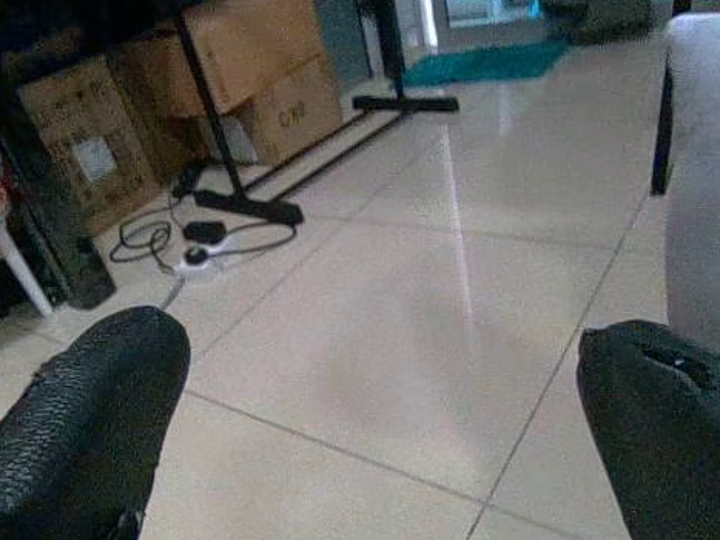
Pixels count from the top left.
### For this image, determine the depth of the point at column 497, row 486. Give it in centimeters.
Somewhere near 75.0 cm.

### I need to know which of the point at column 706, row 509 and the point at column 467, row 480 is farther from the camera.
The point at column 467, row 480, by depth.

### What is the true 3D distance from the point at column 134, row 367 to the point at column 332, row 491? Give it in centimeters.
About 76.2 cm.

